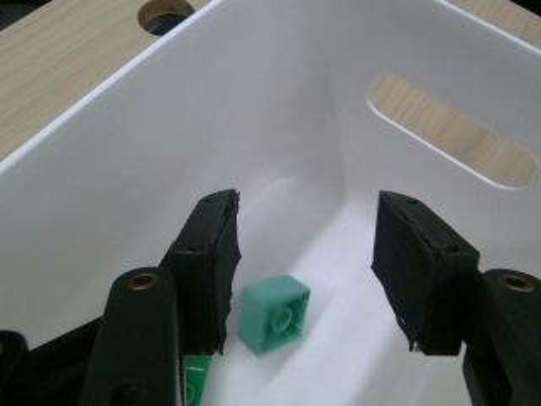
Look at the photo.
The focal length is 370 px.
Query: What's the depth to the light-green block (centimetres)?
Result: From the lens, the light-green block is about 18.4 cm away.
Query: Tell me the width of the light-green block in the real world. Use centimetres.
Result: The real-world width of the light-green block is close to 3.3 cm.
